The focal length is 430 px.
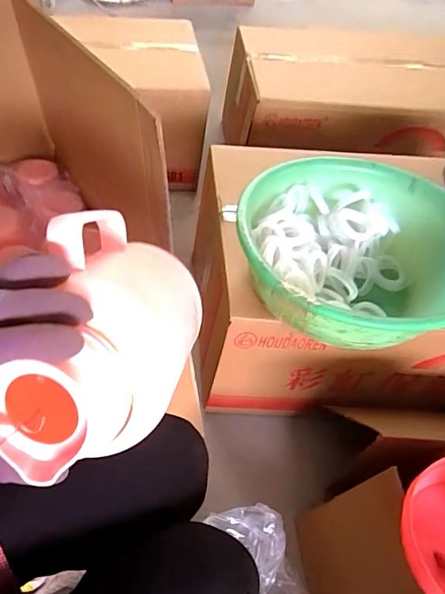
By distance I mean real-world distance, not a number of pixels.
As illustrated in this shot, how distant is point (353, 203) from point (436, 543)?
0.525m

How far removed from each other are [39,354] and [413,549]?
0.534m

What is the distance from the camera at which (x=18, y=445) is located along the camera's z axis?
21.3cm

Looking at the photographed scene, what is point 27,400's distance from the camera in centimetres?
21.2

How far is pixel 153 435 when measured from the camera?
0.333 meters

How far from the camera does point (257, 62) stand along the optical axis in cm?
151.1

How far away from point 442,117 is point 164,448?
4.589 ft

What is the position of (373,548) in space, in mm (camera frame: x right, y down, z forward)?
(217, 374, 601)

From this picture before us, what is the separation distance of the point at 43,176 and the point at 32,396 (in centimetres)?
81.7

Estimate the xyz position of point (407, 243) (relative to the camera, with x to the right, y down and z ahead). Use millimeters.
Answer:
(288, -61, 820)

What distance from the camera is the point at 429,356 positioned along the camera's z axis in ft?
2.600

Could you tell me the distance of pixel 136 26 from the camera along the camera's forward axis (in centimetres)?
152.6

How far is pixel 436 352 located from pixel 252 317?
1.064 ft

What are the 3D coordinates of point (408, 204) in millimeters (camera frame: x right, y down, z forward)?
(284, -121, 825)

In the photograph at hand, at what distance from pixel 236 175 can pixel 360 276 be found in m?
0.407

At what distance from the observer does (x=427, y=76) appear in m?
1.563

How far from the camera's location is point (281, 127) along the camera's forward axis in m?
1.343

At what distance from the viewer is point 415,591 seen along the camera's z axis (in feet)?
1.778
